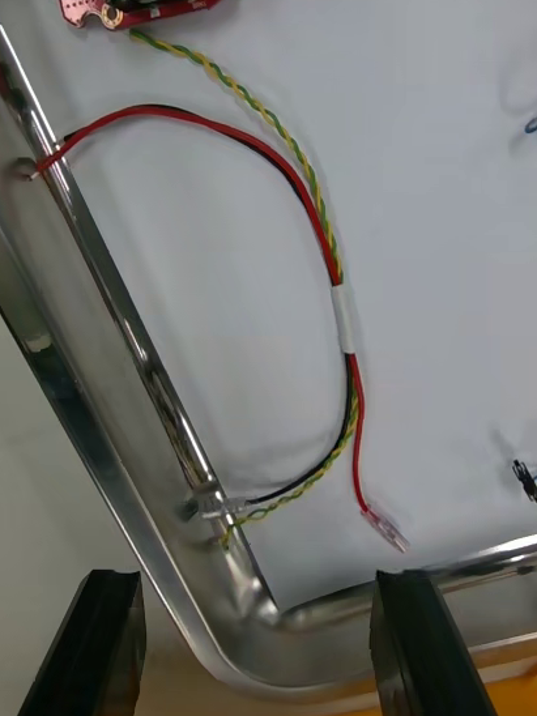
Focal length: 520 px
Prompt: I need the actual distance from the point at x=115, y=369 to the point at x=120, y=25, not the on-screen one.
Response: 0.097 m

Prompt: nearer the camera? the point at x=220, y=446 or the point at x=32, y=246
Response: the point at x=32, y=246

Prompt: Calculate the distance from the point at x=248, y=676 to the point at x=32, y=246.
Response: 0.168 m

